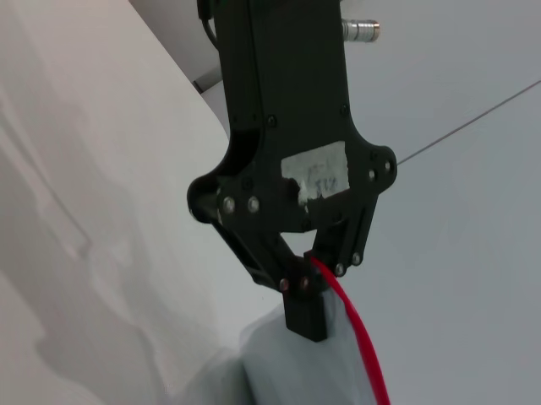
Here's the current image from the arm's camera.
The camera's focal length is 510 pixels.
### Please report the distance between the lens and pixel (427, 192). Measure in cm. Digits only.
59.3

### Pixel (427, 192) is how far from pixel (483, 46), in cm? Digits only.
21.2

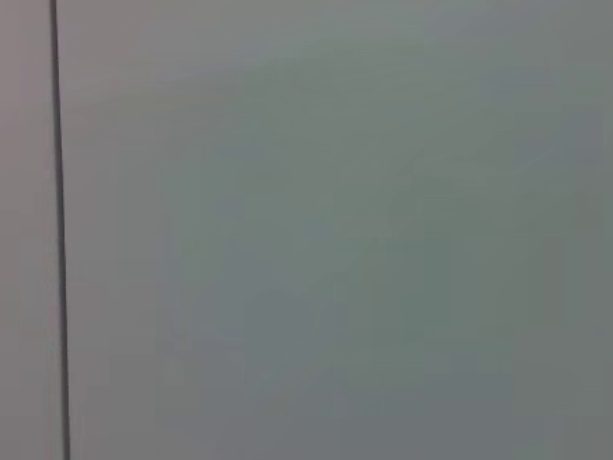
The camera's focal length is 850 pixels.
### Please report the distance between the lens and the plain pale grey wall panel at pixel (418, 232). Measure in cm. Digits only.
41.7

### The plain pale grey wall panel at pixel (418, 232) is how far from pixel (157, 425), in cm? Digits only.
17.0

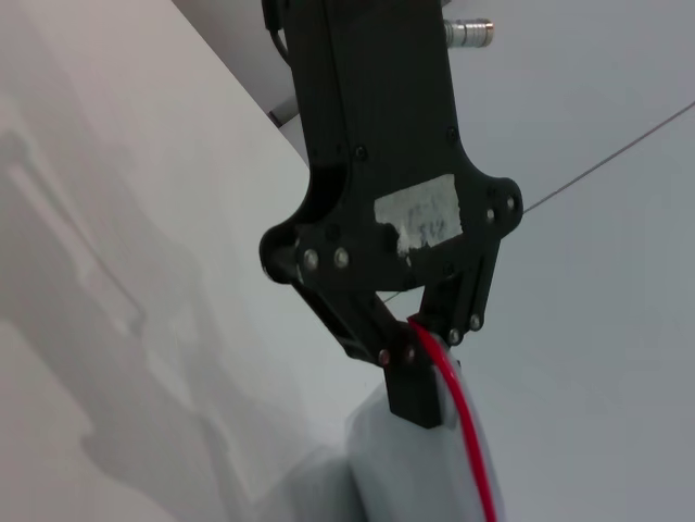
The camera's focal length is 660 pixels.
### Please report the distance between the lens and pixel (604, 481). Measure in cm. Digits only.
47.4

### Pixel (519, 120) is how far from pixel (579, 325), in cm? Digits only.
24.1

